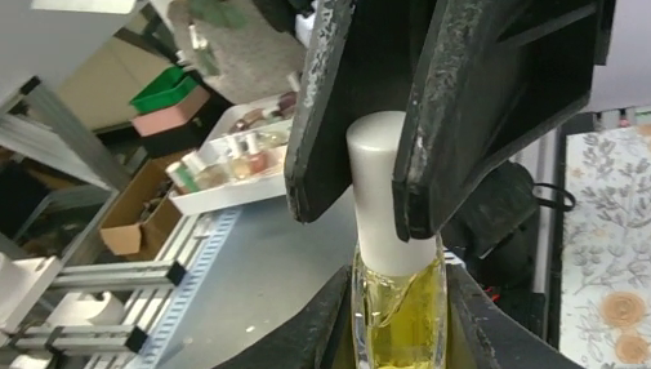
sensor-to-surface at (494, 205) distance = 457 mm
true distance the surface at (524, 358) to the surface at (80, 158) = 2479 mm
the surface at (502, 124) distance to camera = 121 mm
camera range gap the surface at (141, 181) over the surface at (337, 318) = 2325 mm
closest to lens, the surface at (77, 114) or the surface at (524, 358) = The surface at (524, 358)
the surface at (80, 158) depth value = 2352 mm
